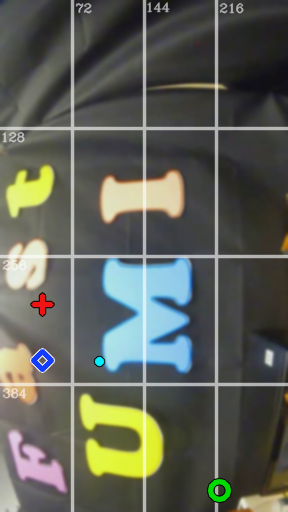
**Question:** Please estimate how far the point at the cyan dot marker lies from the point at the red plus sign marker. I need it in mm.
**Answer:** 307 mm.

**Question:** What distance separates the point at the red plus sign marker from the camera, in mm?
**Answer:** 838 mm.

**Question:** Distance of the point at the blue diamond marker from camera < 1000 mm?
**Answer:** Yes.

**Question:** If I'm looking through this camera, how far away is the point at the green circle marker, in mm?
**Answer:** 583 mm.

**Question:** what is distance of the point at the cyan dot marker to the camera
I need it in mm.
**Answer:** 754 mm.

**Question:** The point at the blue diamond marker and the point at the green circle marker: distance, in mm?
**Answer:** 855 mm.

